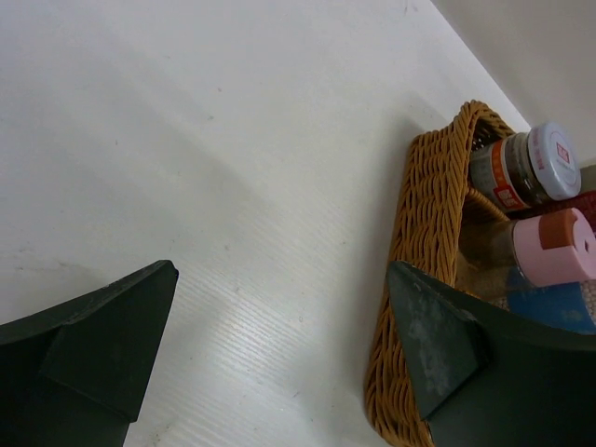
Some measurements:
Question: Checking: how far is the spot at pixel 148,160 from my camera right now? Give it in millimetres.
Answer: Approximately 208 mm.

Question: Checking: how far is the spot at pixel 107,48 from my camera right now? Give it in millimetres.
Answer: Approximately 211 mm.

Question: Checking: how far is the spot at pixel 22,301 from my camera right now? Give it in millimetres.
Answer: Approximately 161 mm.

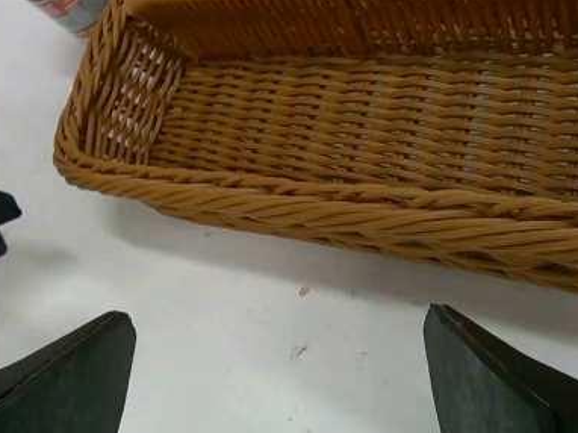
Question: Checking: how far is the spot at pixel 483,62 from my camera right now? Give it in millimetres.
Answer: Approximately 255 mm.

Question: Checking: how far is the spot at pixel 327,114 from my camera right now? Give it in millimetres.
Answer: Approximately 289 mm.

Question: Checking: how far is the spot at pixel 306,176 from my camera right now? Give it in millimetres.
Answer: Approximately 282 mm.

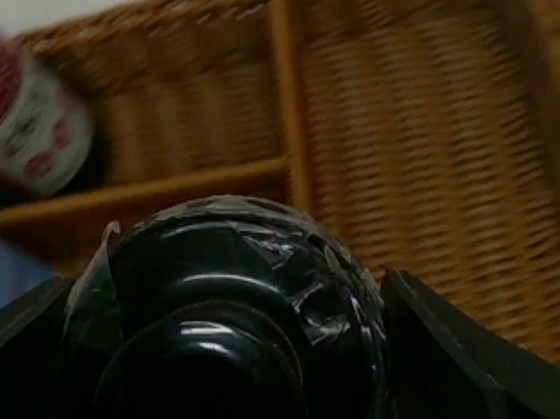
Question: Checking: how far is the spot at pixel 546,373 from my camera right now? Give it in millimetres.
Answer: Approximately 91 mm.

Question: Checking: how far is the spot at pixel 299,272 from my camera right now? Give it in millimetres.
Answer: Approximately 114 mm.

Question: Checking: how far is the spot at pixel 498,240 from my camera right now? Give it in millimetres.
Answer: Approximately 322 mm.

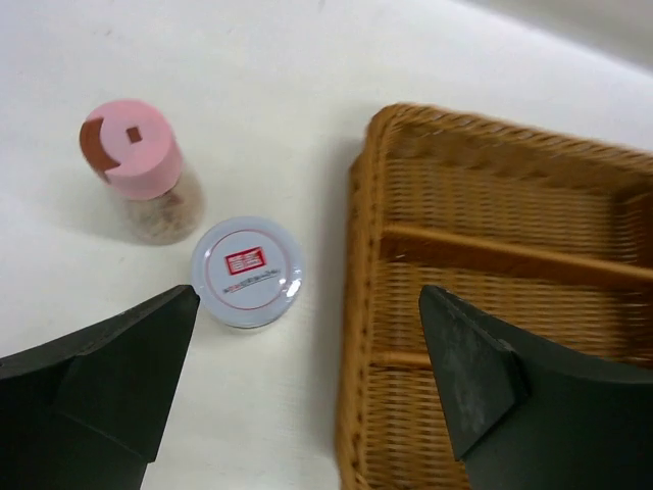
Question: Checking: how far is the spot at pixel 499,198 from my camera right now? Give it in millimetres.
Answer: Approximately 360 mm.

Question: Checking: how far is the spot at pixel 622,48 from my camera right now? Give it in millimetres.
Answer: Approximately 450 mm.

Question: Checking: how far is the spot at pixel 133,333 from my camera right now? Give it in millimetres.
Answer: Approximately 100 mm.

